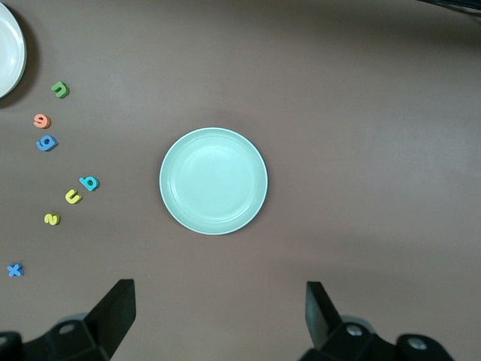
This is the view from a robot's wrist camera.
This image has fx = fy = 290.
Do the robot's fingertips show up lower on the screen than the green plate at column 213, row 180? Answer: yes
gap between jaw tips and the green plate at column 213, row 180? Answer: 39.7 cm
